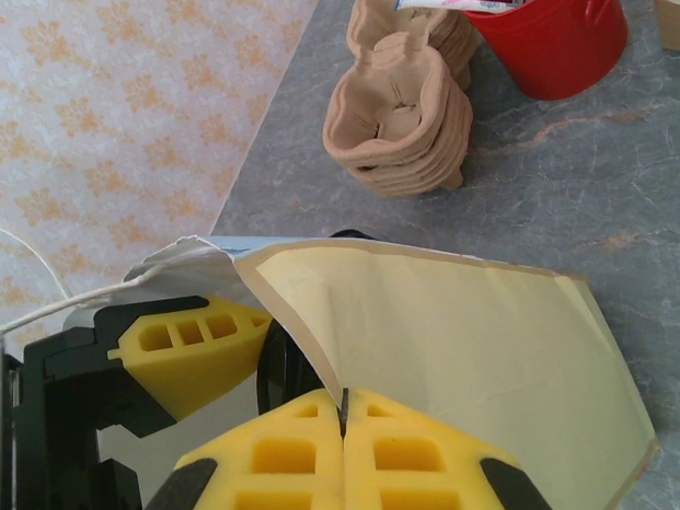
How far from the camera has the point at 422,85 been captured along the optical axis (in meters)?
0.358

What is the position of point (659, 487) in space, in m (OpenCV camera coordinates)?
(0.194, 0.141, 0.256)

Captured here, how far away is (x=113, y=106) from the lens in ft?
2.056

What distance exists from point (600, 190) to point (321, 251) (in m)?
0.288

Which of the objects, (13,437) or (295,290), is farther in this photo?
(13,437)

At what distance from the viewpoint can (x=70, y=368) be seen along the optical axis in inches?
5.40

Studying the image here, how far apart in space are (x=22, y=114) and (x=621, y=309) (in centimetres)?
71.2

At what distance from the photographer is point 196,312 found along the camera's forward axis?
16.4 cm

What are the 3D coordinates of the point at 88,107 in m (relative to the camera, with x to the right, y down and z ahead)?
(-0.360, -0.211, 0.609)

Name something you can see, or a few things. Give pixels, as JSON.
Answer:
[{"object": "bag", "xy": [463, 329]}]

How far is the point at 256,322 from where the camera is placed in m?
0.172

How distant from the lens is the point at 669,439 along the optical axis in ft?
0.848

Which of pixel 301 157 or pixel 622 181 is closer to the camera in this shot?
pixel 622 181

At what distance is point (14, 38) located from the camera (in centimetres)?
53.5

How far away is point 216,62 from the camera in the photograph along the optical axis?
68.9 centimetres

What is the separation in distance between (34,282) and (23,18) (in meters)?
0.366

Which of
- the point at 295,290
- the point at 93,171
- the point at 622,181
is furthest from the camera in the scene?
the point at 93,171

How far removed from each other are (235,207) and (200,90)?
0.203m
